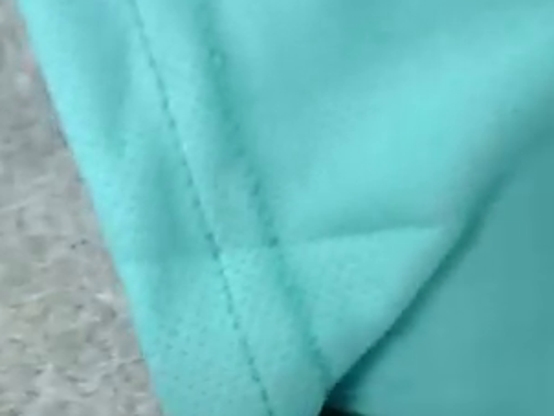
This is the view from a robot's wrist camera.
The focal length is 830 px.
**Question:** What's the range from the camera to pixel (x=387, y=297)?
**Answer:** 10.4 centimetres

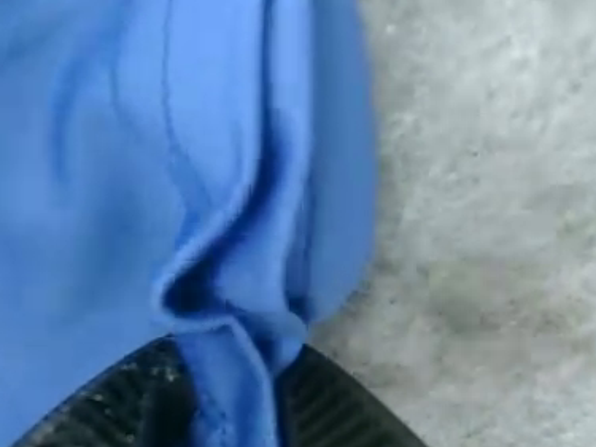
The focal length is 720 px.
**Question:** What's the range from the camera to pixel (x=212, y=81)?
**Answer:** 10.6 centimetres

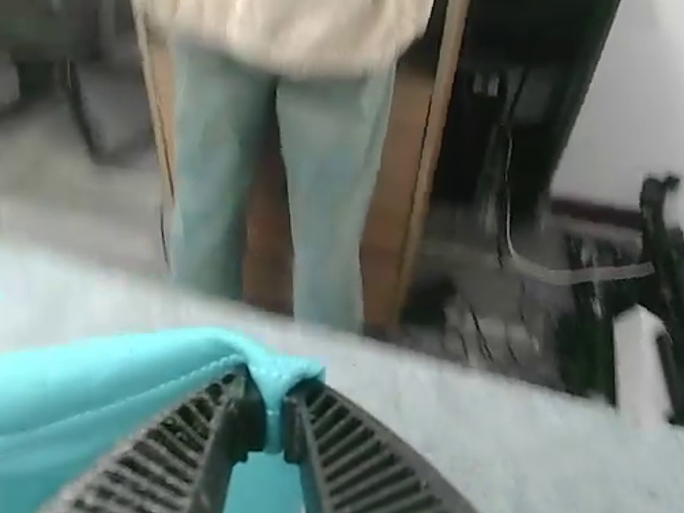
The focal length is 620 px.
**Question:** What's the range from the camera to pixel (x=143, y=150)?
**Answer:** 190.2 centimetres

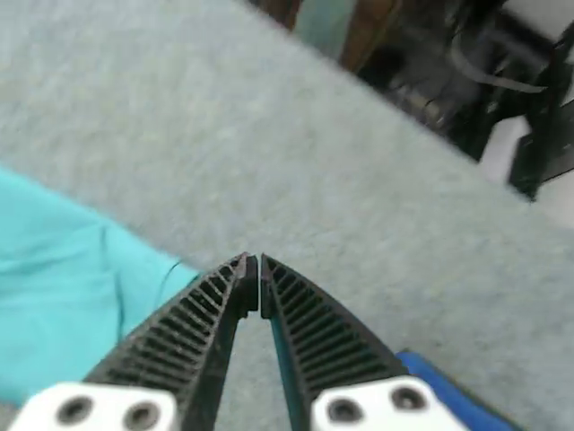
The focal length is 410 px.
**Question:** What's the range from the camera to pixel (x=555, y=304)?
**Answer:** 34.4 centimetres

